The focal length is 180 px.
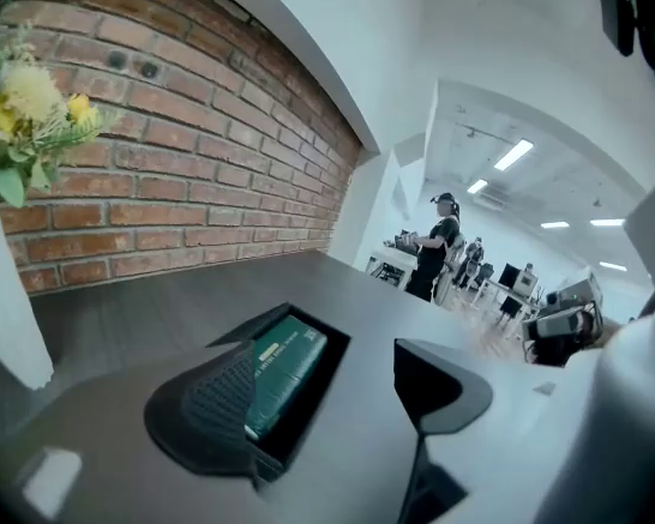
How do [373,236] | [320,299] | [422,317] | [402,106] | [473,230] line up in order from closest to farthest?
[320,299]
[422,317]
[402,106]
[373,236]
[473,230]

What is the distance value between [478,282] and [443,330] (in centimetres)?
559.6

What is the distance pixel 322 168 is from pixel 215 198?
0.523m

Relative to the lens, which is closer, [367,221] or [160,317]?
[160,317]

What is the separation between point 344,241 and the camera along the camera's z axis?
1160 mm

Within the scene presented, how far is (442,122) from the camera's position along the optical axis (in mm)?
2381

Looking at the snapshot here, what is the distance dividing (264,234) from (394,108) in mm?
1014

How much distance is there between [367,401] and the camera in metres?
0.275

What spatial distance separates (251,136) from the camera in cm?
42.4

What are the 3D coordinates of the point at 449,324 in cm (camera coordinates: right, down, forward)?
(53.6, 27.6, 69.3)

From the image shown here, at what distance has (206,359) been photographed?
0.056m

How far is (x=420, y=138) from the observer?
90.8 cm

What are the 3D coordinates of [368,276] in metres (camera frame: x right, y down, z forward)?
(0.214, 0.075, 0.924)

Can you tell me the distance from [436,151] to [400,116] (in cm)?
377.0

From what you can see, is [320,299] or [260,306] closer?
[260,306]

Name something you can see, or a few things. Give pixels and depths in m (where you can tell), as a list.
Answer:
- packet (284, 367): 0.185 m
- brick wall (176, 160): 0.294 m
- container (317, 401)

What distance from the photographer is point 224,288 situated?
0.426m

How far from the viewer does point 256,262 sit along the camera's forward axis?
0.623m
